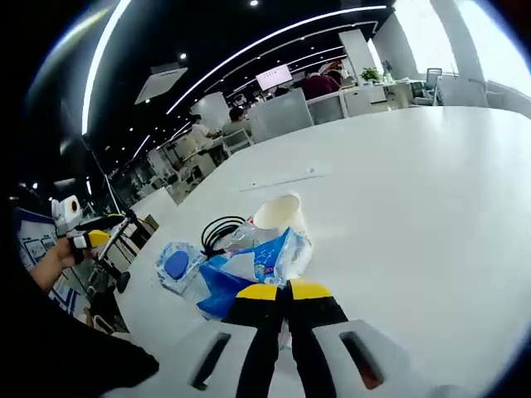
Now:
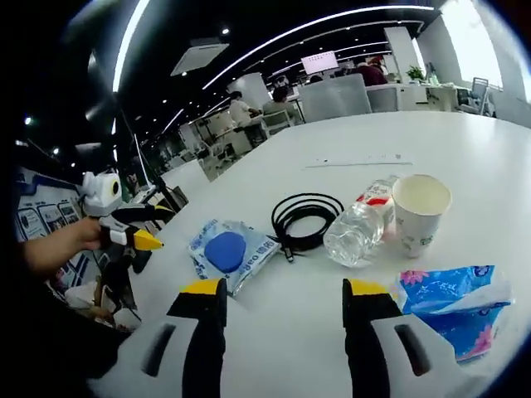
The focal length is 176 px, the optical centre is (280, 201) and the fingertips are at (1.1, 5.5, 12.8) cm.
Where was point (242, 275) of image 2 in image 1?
[184, 279]
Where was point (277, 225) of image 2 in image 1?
[206, 243]
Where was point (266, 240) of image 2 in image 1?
[198, 253]
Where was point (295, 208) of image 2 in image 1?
[219, 229]
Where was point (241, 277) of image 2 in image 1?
[183, 280]
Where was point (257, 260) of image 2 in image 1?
[191, 268]
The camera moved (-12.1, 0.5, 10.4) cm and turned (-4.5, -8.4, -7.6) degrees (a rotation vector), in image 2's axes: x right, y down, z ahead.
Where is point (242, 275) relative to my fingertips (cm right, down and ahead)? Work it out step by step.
In image 1: (184, 279)
Lens distortion: too large to triangulate
Depth ≈ 24.3 cm
Right of the camera ≈ -5.7 cm
Down from the camera ≈ 11.1 cm
Offset = (right, down, depth) - fingertips = (-5.7, 11.1, 24.3) - (1.1, 5.5, 12.8) = (-6.8, 5.6, 11.5) cm
Between the fingers? no
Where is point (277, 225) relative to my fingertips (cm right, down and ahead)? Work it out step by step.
In image 1: (206, 243)
Lens distortion: too large to triangulate
Depth ≈ 31.6 cm
Right of the camera = (x - centre x) * depth / focal length = (277 - 280) * 31.6 / 176 = -0.5 cm
Down from the camera = (y - centre y) * depth / focal length = (225 - 201) * 31.6 / 176 = 4.3 cm
Offset = (right, down, depth) - fingertips = (-0.5, 4.3, 31.6) - (1.1, 5.5, 12.8) = (-1.6, -1.2, 18.8) cm
Between the fingers? no
